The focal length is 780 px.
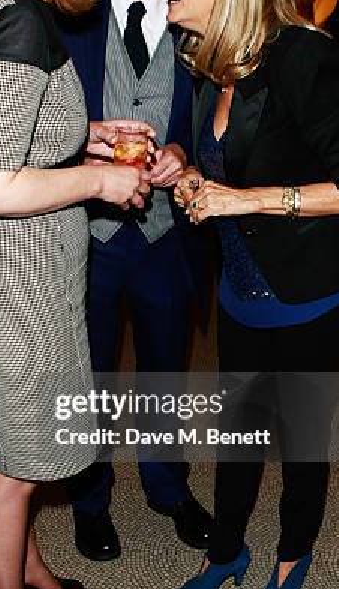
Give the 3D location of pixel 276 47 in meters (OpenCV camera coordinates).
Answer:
(0.23, -0.53, 1.65)

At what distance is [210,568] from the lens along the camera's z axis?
2104mm

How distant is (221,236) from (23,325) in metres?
0.63

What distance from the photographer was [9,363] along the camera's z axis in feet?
4.92

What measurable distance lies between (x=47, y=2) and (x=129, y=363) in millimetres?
2365

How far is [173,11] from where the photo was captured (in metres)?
1.74

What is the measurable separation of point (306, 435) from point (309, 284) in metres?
0.39

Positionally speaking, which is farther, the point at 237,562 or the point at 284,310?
the point at 237,562

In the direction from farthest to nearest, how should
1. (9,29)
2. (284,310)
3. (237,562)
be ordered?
(237,562) → (284,310) → (9,29)

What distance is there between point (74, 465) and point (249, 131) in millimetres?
803

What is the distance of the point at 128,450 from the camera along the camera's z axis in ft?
9.58

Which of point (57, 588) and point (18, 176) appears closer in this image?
point (18, 176)

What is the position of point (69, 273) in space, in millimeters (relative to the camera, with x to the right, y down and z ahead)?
(-201, -42, 1563)

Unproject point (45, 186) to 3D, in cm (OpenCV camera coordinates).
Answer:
(-22, -20, 140)

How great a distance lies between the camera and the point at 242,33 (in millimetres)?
1637

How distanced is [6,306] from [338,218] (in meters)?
0.77

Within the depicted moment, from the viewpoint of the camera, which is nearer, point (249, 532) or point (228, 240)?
point (228, 240)

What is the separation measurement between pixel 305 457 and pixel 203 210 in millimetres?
665

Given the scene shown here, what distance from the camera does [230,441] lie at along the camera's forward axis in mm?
2047

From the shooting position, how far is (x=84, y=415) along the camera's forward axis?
1604 millimetres

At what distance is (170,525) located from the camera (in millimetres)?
2457

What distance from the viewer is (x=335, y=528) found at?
245 centimetres

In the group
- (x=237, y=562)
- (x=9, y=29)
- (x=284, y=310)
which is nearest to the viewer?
(x=9, y=29)
